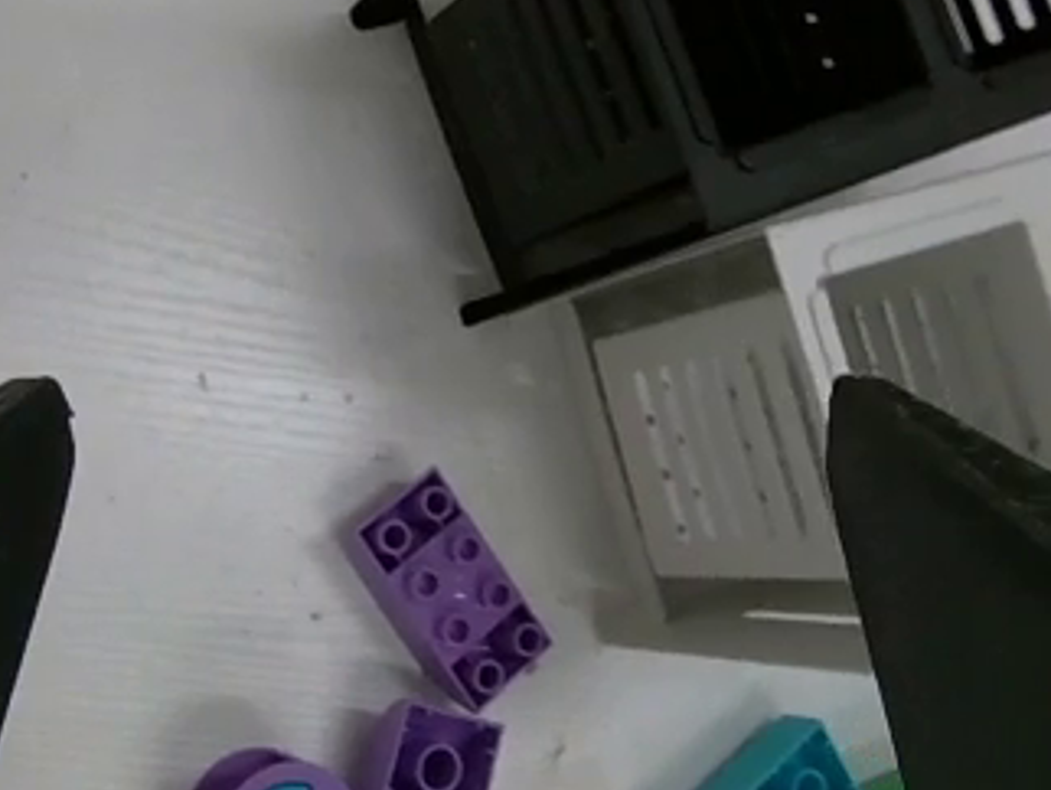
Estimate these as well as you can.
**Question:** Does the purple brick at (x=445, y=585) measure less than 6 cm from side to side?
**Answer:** Yes

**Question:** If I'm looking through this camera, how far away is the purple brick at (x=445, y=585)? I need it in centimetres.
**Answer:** 35.9 cm

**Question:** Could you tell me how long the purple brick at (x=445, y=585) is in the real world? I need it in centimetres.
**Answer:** 6.1 cm

